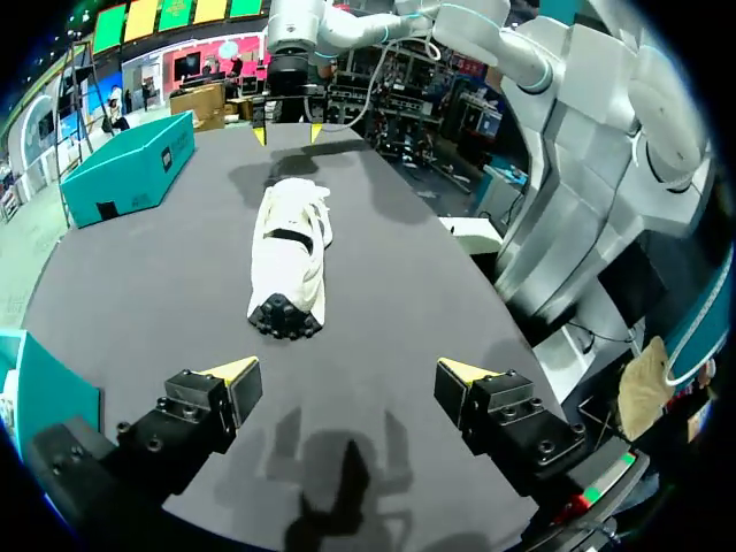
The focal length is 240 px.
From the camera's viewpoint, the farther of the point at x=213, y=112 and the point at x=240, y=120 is the point at x=240, y=120.
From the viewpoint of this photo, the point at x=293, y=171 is 54.6 cm away.
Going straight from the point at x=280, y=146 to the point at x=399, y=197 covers 42.3 cm.
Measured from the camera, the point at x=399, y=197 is 54.1 cm away.
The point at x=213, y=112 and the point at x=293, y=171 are 327.6 cm apart.
